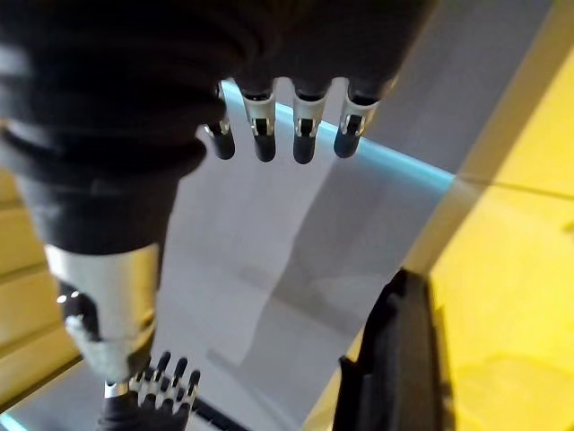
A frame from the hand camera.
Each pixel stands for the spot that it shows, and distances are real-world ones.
(1) I'd like to know the distance between pixel (249, 253) and pixel (327, 171). No need to be exact. Write numbers in words.
Solution: Thirty-five centimetres.
(2) Distance from camera: which is greater, pixel (113, 302) or pixel (554, 189)?
Solution: Pixel (554, 189).
(3) What distance separates pixel (249, 253) from the camera? No need to be exact. Write numbers in words.
Solution: Ninety-one centimetres.
(4) What's farther from the viewpoint: pixel (362, 45) or pixel (508, 384)?
Solution: Pixel (508, 384).
